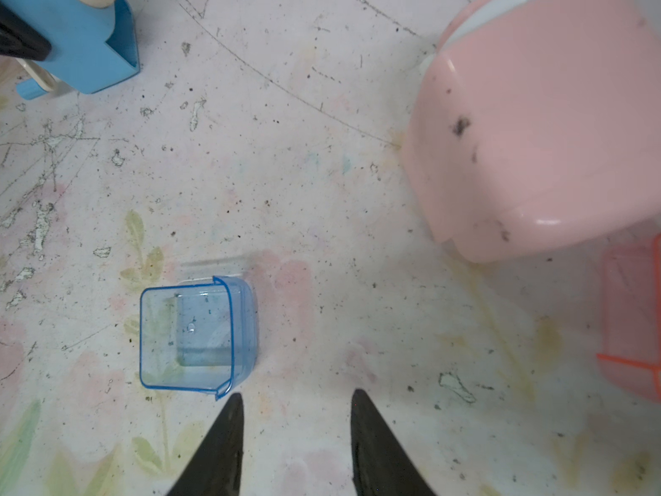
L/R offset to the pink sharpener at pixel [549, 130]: Right by 6.7 cm
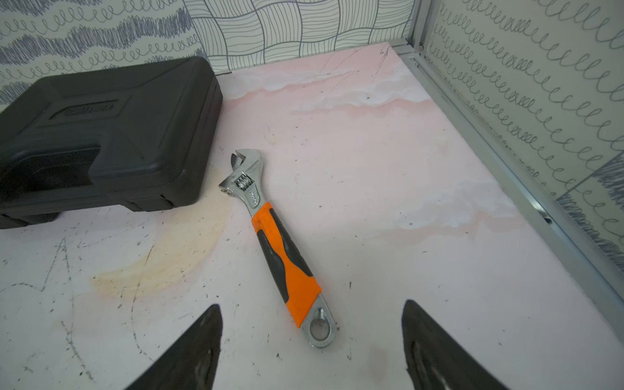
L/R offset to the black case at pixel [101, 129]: Left by 20.4 cm
